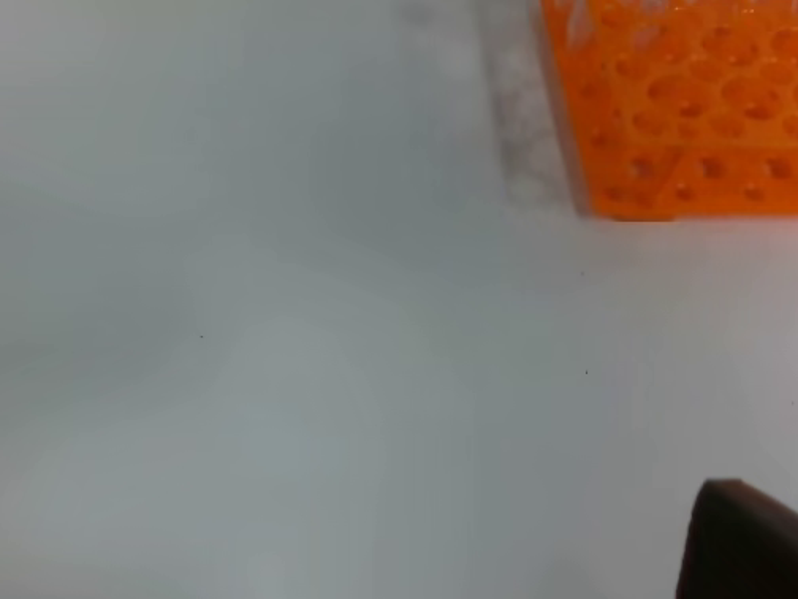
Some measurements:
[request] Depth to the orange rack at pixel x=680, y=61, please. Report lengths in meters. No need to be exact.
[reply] 0.48 m.
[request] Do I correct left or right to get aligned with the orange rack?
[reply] Right.
